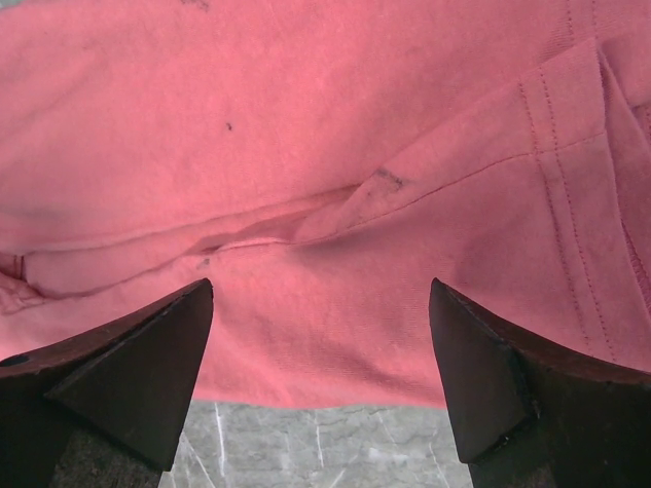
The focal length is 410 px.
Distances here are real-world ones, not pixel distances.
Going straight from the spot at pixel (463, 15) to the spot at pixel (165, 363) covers 14.6 cm.
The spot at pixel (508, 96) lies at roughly 13.9 cm from the camera.
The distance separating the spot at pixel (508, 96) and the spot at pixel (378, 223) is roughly 7.0 cm.
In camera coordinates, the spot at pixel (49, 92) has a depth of 23.8 cm.
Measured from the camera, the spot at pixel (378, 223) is 17.6 cm away.
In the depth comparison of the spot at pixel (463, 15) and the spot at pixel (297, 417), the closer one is the spot at pixel (463, 15).
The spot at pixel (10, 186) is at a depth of 28.7 cm.
